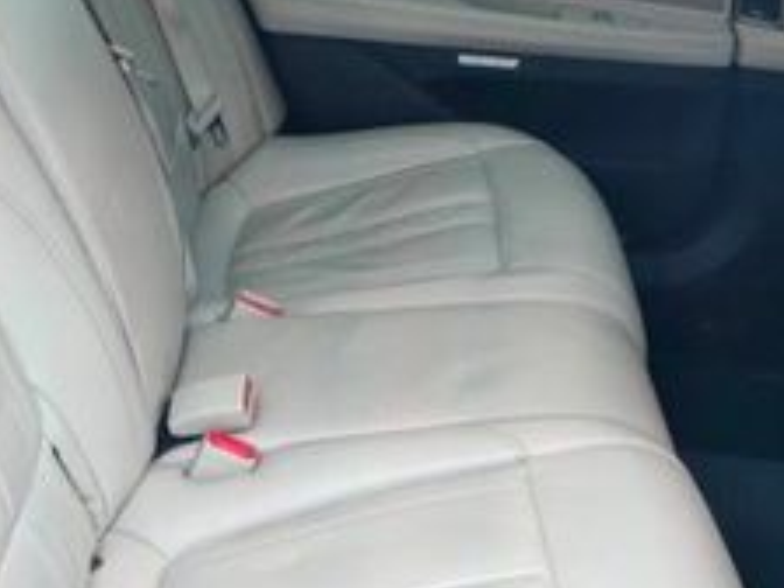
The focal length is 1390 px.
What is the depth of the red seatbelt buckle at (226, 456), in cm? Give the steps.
Opposite edges: (190, 459), (262, 454)
Actual size ≈ 6.5 cm
Apparent size = √((262 − 190)² + (459 − 454)²) = 72 px
Distance = focal length × actual size / apparent size = 1390 × 6.5 / 72 = 125.5 cm
